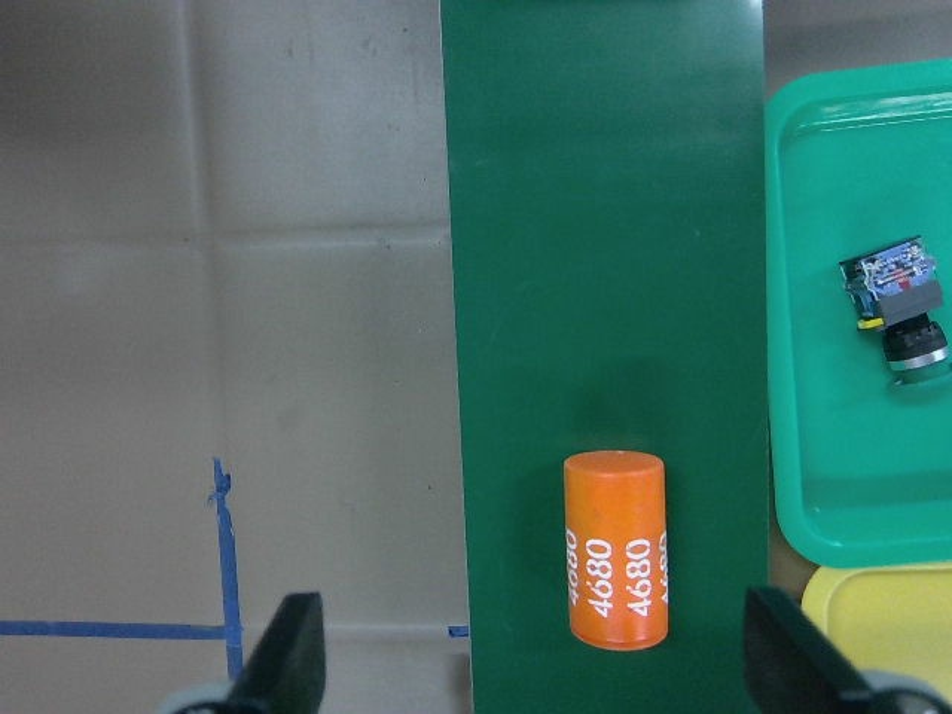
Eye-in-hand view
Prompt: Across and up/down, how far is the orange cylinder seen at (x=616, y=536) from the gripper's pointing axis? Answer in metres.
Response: right 0.049 m, down 0.035 m

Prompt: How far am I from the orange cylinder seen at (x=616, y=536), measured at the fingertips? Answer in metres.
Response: around 0.156 m

